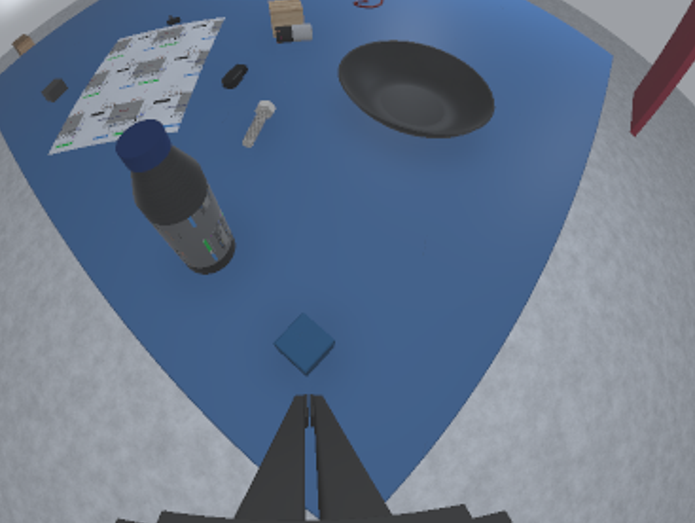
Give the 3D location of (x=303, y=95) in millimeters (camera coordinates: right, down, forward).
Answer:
(-45, -196, 378)

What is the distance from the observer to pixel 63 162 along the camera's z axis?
32.9 centimetres

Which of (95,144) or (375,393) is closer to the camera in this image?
(375,393)

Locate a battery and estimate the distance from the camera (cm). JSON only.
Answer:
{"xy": [294, 33], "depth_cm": 41.1}

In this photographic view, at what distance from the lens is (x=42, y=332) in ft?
3.151

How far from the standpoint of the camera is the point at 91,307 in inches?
40.32

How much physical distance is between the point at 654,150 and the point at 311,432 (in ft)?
9.189

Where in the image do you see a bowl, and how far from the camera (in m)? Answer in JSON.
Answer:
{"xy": [415, 90], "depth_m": 0.390}

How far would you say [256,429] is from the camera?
231 millimetres

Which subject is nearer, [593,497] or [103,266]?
[103,266]

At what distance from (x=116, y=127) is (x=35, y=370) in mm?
1200

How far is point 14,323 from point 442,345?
162.3 cm

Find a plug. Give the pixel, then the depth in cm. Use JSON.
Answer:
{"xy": [233, 76], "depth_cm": 36.9}

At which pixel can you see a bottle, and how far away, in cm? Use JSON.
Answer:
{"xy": [177, 198], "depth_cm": 18.7}

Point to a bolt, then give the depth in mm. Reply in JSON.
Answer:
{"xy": [258, 124], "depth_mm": 337}

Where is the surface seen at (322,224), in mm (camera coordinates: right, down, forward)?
(-21, -33, 306)

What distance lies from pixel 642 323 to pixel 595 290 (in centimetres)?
33.6

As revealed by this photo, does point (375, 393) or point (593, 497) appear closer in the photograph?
point (375, 393)

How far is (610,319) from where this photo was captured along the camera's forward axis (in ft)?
3.812

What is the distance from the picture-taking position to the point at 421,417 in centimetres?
24.4

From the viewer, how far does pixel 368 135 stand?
355 millimetres

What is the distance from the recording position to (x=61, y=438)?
811 millimetres

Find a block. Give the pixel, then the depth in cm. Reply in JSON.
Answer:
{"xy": [305, 343], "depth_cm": 23.1}
